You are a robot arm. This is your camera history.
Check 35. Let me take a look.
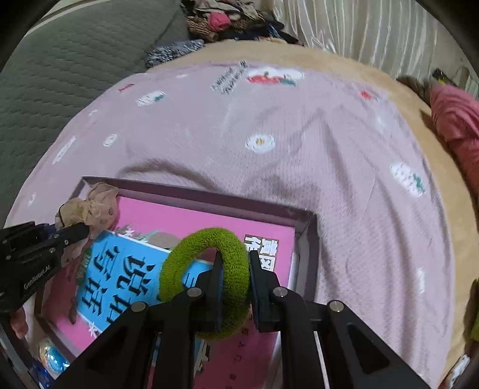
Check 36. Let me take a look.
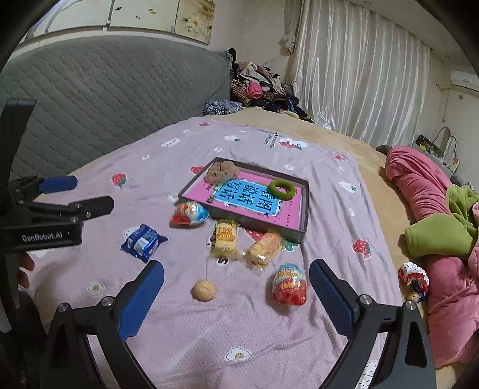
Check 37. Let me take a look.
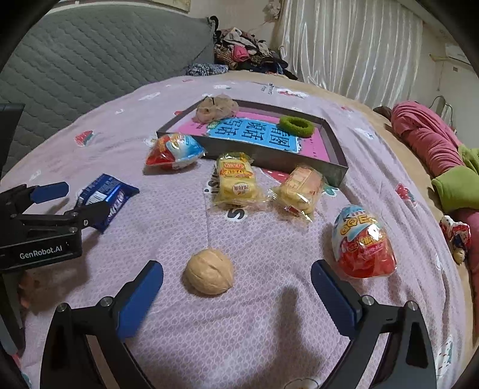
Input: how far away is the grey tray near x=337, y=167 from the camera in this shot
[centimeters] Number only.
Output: 23.4
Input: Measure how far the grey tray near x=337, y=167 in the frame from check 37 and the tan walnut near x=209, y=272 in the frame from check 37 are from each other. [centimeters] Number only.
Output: 22.5
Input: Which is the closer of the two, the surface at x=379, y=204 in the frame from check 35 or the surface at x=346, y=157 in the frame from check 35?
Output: surface at x=379, y=204 in the frame from check 35
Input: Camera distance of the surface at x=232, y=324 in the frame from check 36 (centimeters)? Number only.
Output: 23.2
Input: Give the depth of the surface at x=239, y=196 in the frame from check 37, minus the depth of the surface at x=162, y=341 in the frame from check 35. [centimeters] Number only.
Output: 13.4
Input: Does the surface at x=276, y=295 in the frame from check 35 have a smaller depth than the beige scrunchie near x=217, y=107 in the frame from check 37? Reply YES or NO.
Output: YES
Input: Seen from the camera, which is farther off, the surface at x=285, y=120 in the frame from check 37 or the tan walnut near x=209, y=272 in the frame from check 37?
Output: surface at x=285, y=120 in the frame from check 37
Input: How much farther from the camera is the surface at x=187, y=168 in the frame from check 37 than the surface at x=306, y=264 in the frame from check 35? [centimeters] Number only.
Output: 10.7
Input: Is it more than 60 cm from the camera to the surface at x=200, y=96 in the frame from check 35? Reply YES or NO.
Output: NO
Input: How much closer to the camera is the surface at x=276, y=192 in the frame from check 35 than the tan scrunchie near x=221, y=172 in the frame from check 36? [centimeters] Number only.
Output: 33.3
